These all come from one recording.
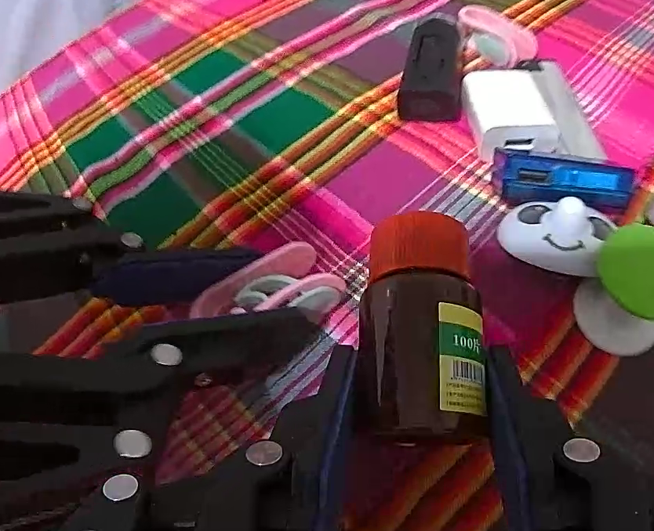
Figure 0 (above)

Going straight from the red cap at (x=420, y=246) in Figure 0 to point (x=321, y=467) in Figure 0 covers 6 centimetres.
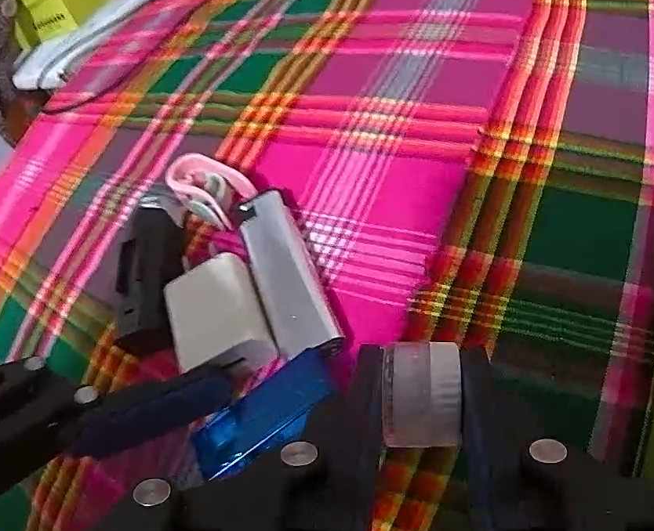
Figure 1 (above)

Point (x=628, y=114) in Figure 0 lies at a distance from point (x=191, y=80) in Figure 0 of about 24 centimetres.
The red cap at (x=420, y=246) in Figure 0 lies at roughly 11 centimetres from the camera.
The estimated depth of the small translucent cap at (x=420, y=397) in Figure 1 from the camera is 11 centimetres.
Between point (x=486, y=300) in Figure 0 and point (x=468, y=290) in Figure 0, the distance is 5 centimetres.
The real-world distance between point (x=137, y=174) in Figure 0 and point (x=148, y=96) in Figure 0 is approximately 7 centimetres.
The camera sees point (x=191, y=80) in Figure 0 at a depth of 26 centimetres.
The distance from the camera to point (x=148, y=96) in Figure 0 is 26 centimetres.
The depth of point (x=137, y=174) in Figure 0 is 22 centimetres.
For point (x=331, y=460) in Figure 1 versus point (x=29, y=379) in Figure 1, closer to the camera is point (x=331, y=460) in Figure 1.
